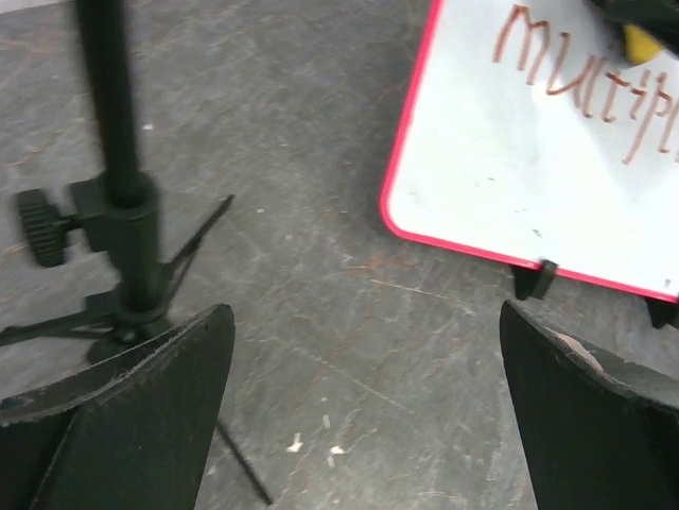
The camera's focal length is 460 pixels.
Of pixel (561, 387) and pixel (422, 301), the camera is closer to pixel (561, 387).
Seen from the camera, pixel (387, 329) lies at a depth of 31 centimeters.
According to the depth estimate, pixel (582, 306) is 38 centimeters from the camera.
